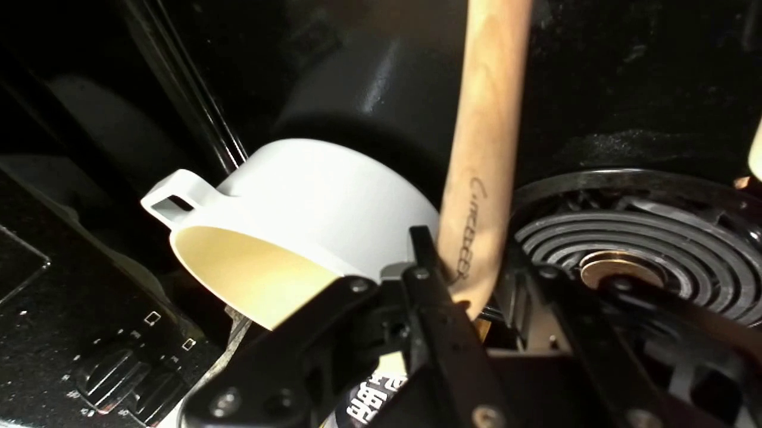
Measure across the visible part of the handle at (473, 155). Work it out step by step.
True size ≈ 2.1 cm
Edge pixels: (451, 153), (515, 161)
Size in pixels = √((515 - 451)² + (161 - 153)²) = 64 px
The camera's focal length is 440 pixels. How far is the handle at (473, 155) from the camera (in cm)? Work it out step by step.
Depth = focal length × true size / size in pixels = 440 × 2.1 / 64 = 14.4 cm
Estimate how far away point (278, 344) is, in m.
0.097
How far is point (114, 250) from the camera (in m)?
0.361
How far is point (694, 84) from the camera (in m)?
0.223
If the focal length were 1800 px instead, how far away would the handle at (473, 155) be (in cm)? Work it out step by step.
Depth = focal length × true size / size in pixels = 1800 × 2.1 / 64 = 59.1 cm
